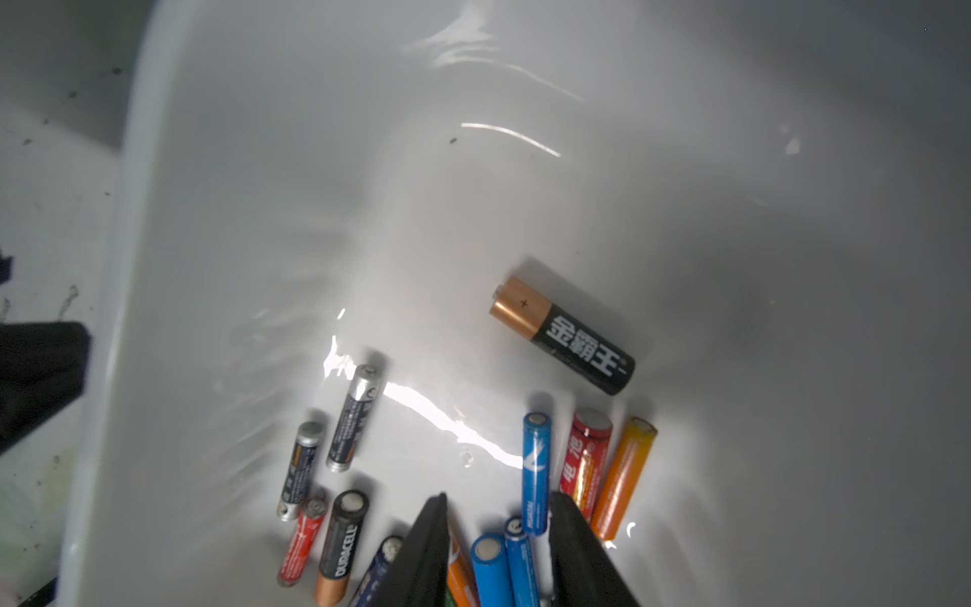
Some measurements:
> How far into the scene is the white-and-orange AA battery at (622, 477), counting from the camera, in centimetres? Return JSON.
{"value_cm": 12}
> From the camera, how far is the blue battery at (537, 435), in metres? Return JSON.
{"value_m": 0.12}
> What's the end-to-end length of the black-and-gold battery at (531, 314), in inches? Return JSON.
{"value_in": 2}
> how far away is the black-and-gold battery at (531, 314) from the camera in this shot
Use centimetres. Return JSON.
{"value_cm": 11}
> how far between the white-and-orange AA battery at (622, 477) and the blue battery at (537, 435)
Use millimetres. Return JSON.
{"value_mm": 33}
